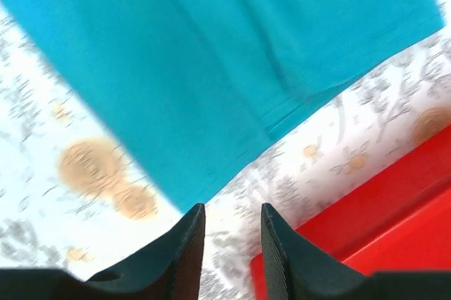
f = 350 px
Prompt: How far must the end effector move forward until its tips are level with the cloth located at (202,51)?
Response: 121 millimeters

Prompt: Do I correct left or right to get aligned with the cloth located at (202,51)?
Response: Left

